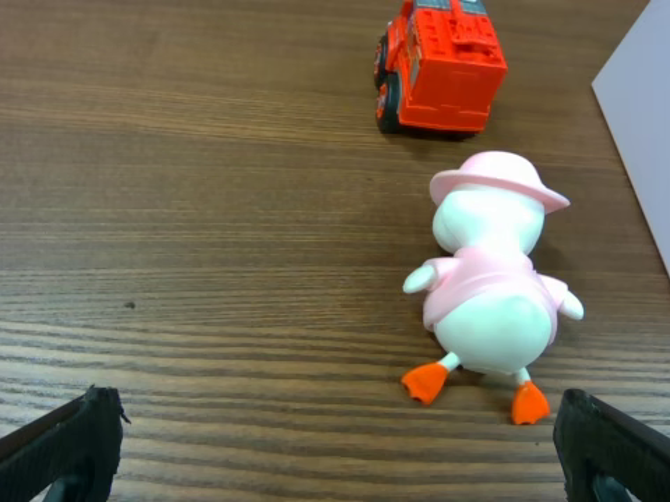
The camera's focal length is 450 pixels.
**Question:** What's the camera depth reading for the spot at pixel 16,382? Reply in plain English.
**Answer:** 18.2 cm, roughly.

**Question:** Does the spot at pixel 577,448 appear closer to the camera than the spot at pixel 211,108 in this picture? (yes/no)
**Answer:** yes

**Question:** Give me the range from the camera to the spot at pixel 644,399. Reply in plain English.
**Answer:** Somewhere near 21.1 cm.

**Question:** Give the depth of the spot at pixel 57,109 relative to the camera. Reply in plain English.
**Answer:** I'd say 26.6 cm.

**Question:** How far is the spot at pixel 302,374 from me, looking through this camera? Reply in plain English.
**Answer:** 19.8 cm, roughly.

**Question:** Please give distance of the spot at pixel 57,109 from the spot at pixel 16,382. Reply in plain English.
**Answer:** Straight line: 16.4 cm.

